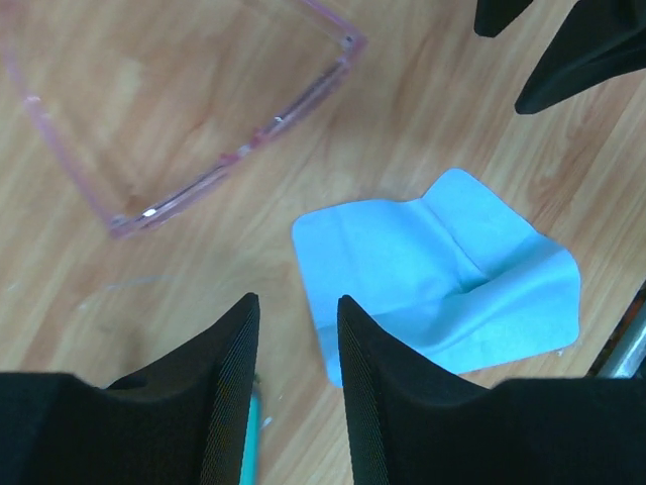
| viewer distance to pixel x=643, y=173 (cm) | 23.9 |
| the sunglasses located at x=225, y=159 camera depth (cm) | 23.1 |
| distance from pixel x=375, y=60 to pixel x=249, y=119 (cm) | 7.3 |
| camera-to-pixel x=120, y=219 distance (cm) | 23.0 |
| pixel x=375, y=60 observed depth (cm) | 23.1 |
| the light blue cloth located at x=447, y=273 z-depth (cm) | 23.7 |
